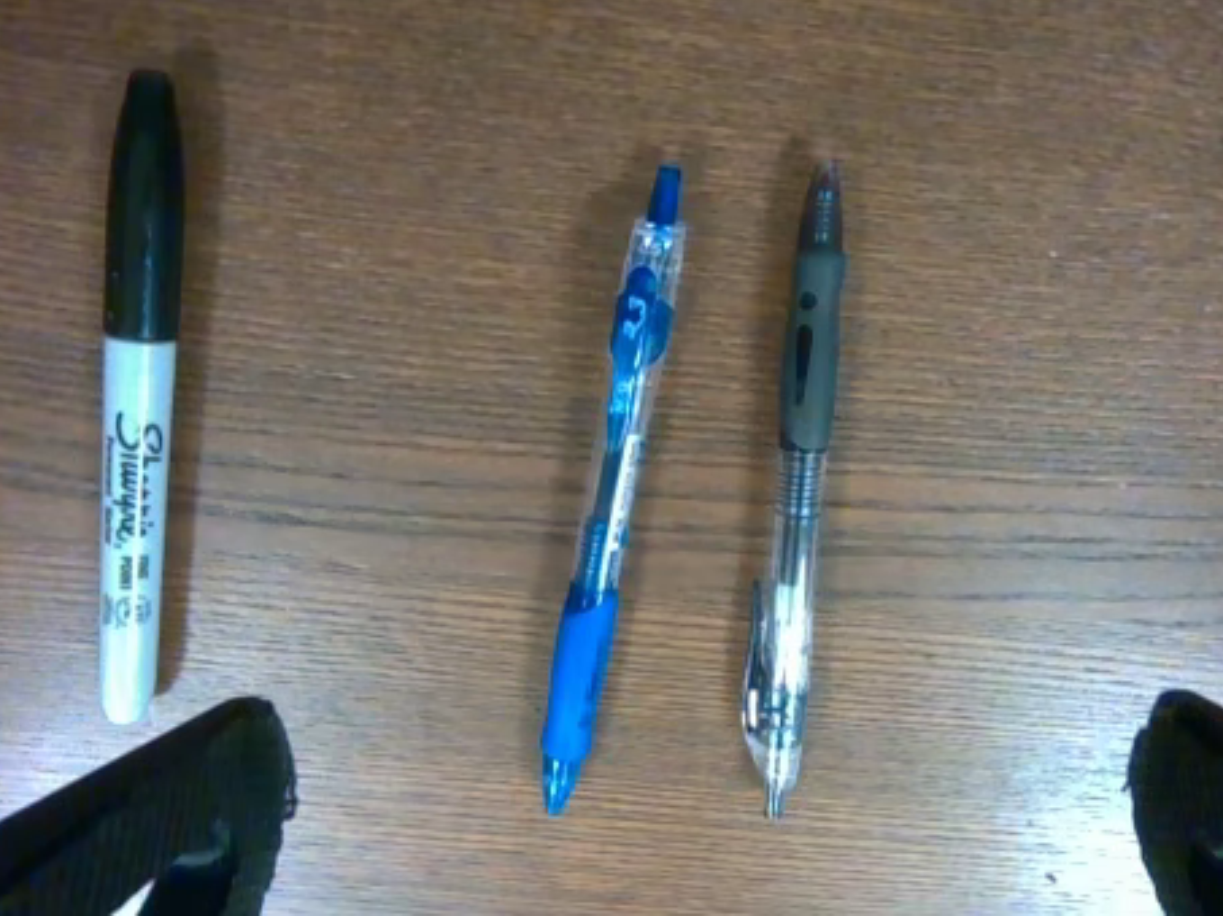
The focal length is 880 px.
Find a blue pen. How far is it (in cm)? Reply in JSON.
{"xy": [616, 487], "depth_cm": 18.1}
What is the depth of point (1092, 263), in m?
0.184
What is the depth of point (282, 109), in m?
0.173
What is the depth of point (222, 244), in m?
0.178
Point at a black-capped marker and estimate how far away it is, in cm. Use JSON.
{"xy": [136, 403], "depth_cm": 17.2}
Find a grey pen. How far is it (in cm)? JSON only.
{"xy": [795, 487], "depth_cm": 18.4}
